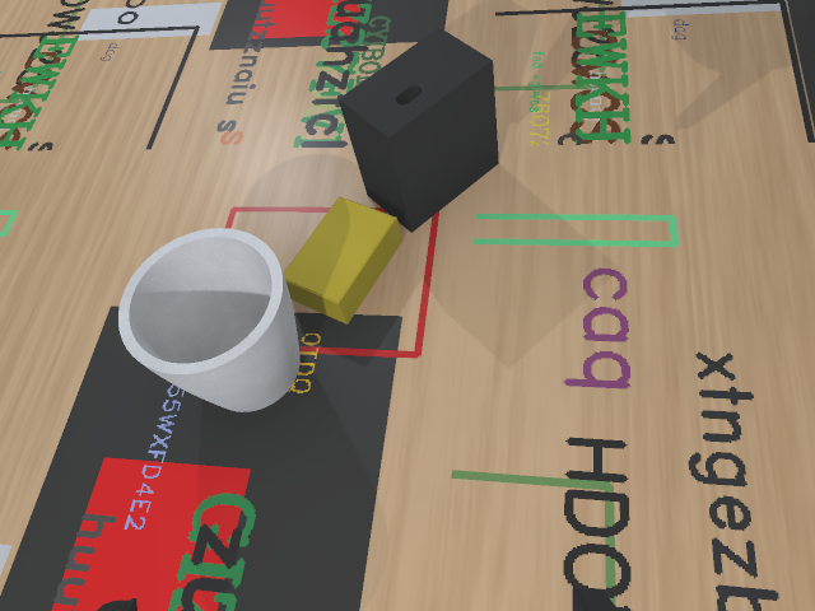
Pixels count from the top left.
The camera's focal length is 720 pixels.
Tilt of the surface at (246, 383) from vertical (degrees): 9°
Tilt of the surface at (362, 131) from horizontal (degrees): 90°
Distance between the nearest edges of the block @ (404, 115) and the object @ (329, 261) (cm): 0.6 centimetres
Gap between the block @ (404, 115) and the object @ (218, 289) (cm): 6.9 centimetres
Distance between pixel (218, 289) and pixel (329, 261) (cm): 5.2 centimetres
